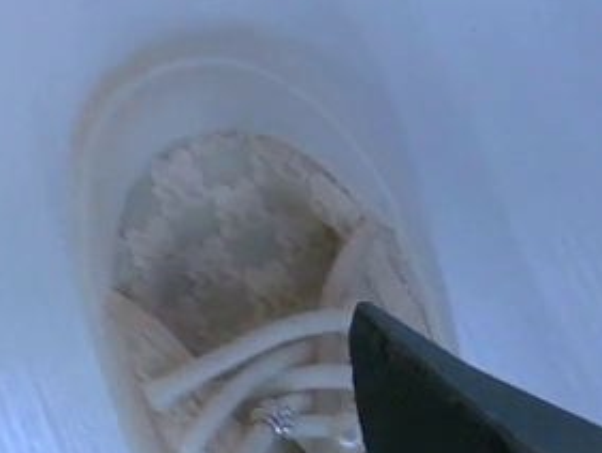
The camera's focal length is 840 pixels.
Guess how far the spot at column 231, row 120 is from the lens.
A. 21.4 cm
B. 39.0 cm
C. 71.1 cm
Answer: A
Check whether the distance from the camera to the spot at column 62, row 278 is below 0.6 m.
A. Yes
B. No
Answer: A
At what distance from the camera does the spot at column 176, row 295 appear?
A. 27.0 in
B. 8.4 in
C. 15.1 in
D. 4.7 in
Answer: B
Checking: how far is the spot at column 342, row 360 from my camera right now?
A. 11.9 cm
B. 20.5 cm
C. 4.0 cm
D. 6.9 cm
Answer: B
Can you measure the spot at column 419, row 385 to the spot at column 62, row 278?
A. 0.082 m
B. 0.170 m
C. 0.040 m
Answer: B
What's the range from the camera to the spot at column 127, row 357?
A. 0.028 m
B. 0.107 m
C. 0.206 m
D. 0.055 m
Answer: C
